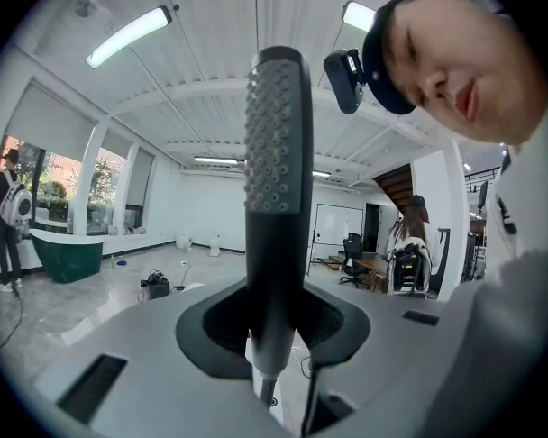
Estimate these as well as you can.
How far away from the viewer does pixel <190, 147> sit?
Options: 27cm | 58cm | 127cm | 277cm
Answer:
277cm
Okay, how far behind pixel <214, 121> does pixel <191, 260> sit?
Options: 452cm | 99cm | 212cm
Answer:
99cm
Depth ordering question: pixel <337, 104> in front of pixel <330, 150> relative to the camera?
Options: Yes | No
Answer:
Yes
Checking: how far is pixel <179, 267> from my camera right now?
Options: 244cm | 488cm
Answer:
244cm
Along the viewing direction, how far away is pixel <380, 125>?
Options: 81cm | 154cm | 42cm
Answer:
154cm
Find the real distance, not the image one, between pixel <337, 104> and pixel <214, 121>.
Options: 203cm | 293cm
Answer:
203cm
